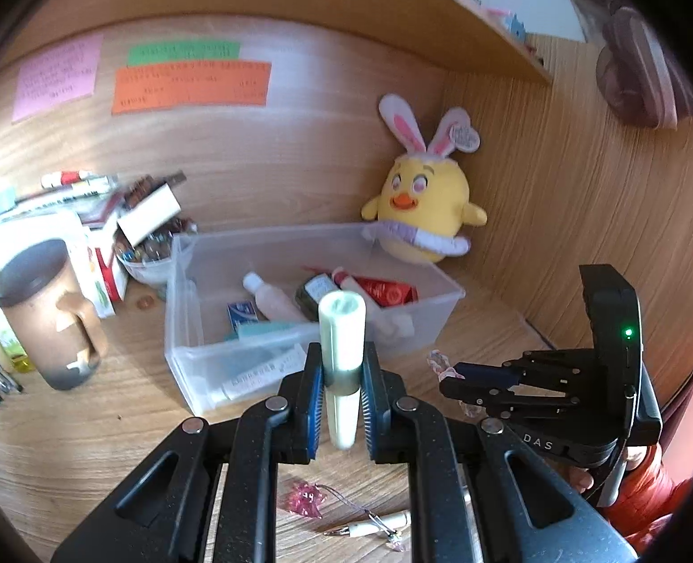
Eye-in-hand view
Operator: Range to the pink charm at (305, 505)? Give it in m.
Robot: 0.134m
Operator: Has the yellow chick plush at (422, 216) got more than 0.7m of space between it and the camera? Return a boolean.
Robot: false
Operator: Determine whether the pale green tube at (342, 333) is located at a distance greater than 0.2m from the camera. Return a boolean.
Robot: false
